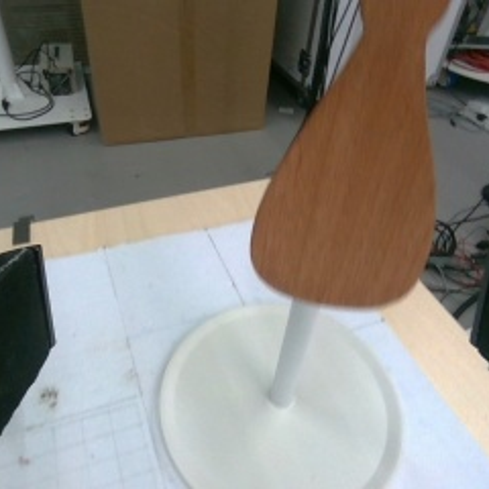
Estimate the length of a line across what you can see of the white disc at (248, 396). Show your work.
Physical size ~ 20.3 cm
Endpoints: (161, 398), (393, 395)
Apparent size = sqrt((393 - 161)**2 + (398 - 395)**2) = 232 px
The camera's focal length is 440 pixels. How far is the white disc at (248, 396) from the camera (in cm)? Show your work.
Distance = focal length * physical size / apparent size = 440 * 20.3 / 232 = 38.5 cm
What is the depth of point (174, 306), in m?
0.47
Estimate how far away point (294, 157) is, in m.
0.17
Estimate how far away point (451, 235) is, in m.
1.45
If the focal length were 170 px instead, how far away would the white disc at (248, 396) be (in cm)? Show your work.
Distance = focal length * physical size / apparent size = 170 * 20.3 / 232 = 14.9 cm
